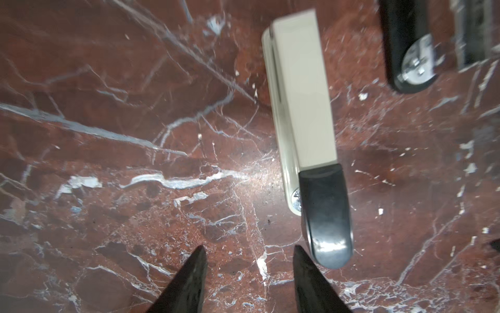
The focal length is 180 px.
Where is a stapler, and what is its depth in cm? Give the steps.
Location: (315, 188)
Opposite edges: (284, 16), (329, 268)
Apparent size = √((329 - 284)² + (268 - 16)²) = 256 px
Actual size ≈ 14.1 cm
Distance = focal length · actual size / apparent size = 180 · 14.1 / 256 = 9.9 cm
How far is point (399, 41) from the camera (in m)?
0.120
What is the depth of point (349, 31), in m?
0.125
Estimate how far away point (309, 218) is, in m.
0.105
